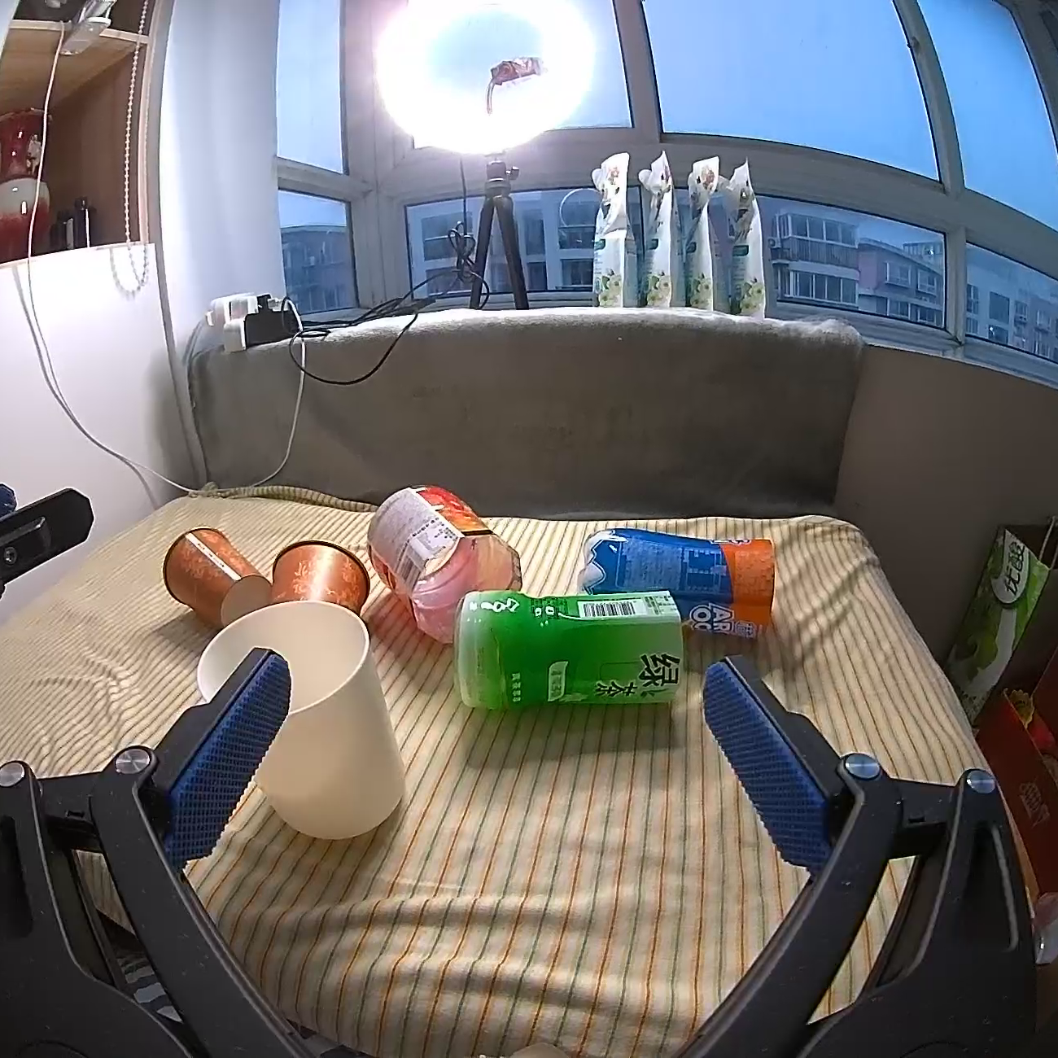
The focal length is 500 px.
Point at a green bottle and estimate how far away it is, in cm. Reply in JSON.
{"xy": [519, 648], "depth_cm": 24.1}
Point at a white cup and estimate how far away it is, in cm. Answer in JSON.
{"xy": [329, 773], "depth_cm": 16.9}
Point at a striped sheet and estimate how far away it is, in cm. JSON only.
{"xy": [573, 880], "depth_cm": 16.8}
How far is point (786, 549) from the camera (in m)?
0.381
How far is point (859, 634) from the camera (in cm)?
27.5
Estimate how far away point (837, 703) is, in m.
0.228
